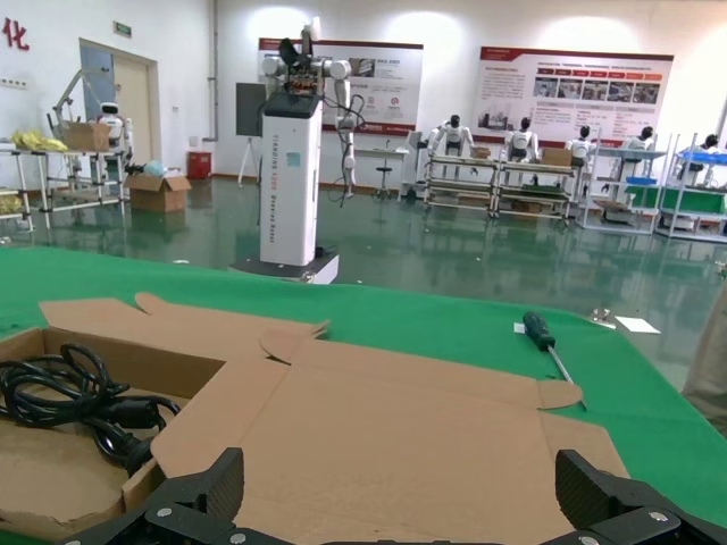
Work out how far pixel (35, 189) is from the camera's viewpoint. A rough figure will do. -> 4.6 m
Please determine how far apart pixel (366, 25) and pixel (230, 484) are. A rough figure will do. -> 7.0 m
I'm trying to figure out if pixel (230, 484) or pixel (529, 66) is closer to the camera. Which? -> Pixel (230, 484)
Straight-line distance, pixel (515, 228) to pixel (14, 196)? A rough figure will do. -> 5.2 m
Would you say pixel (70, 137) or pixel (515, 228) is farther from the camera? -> Pixel (515, 228)
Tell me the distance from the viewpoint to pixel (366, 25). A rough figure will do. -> 6.1 m
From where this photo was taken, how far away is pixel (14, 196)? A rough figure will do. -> 3.9 m
